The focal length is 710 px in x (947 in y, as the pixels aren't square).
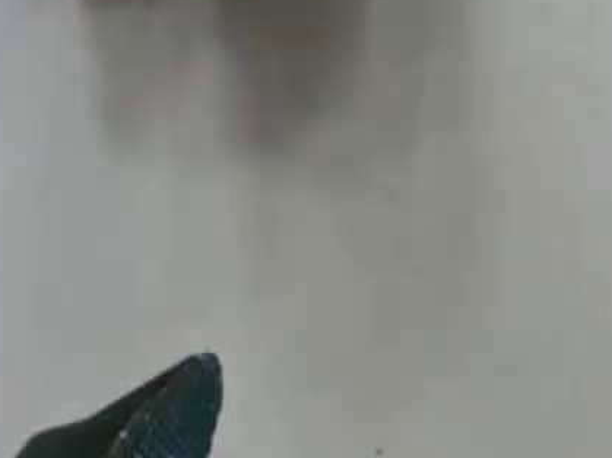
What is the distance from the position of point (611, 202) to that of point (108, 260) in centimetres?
36.1

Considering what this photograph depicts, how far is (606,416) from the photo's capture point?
1.551 ft

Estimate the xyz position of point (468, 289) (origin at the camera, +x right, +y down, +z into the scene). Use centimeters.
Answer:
(11.1, 3.1, 48.0)

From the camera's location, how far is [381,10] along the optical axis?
45.4cm

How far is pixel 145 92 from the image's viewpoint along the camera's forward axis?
1.694 feet

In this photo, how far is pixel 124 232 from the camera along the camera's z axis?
549mm

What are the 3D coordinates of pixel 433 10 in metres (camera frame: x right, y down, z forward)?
(0.078, -0.100, 0.442)

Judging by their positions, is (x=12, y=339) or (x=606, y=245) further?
(x=12, y=339)

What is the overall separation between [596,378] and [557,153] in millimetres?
126

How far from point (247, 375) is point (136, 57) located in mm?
184

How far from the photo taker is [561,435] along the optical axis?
0.49 m

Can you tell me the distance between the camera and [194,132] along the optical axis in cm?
51.4

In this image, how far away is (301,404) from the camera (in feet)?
1.79

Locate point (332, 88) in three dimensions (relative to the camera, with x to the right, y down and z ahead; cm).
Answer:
(1.9, -6.8, 47.7)

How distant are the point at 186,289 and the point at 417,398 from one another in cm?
18.0

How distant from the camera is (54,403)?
0.61 meters

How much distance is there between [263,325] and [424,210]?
14.0 cm

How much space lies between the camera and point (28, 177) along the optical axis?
0.56m

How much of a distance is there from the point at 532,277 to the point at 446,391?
3.65 inches
